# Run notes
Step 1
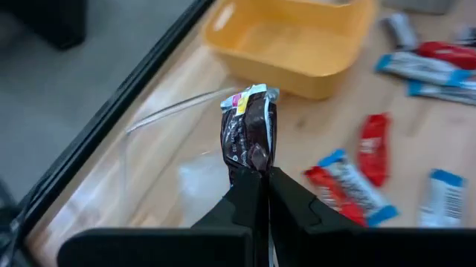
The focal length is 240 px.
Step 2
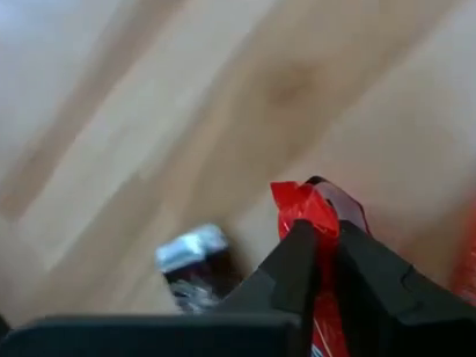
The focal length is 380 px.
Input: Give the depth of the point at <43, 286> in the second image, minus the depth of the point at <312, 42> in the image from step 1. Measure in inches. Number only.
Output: -7.1
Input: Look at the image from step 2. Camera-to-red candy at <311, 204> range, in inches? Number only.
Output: 4.1
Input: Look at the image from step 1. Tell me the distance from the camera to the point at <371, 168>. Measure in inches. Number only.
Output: 10.7
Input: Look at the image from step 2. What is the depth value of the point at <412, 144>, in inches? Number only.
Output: 4.5
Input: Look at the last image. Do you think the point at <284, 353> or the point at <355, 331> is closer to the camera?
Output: point at <284, 353>
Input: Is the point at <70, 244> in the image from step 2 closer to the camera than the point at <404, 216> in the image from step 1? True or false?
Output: True
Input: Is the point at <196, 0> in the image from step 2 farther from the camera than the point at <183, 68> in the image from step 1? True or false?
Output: False
